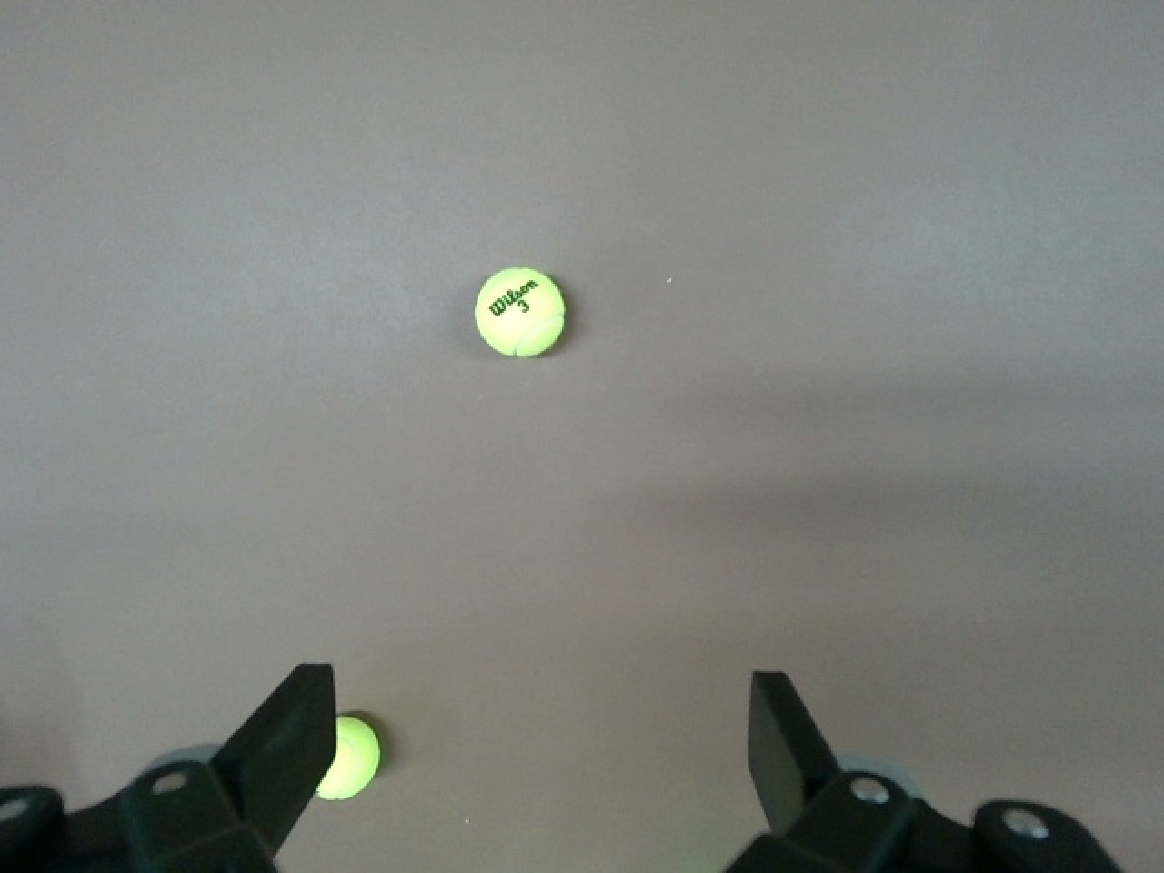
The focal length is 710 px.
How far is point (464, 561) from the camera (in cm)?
62.2
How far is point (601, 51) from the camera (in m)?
0.55
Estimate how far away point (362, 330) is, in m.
0.59
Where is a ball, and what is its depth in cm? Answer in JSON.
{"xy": [519, 313], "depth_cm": 52.3}
